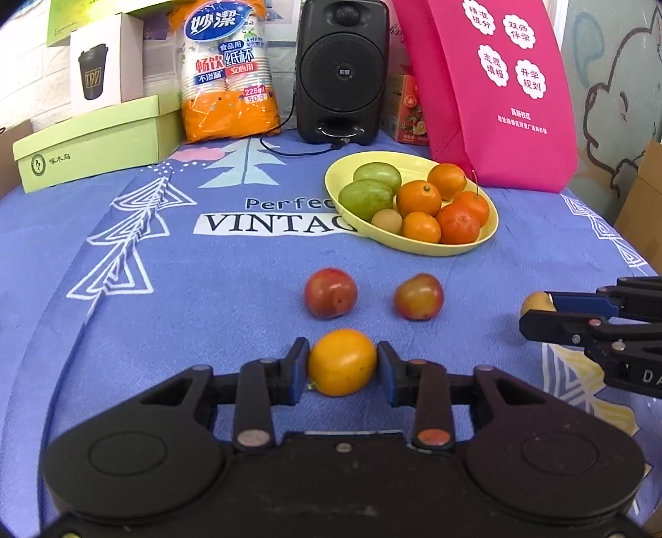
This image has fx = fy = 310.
> which is nearer, the spot at pixel <551, 146> or the spot at pixel <87, 219>
Tell me briefly.
Closer: the spot at pixel <87, 219>
> Depth comparison between the spot at pixel <495, 385> and the spot at pixel <201, 157>: which is farther? Tell me briefly.
The spot at pixel <201, 157> is farther.
> Tell me how far into the scene the spot at pixel <486, 356> sits, measured from the camera. Tell me briefly.
Close to 6.8 inches.
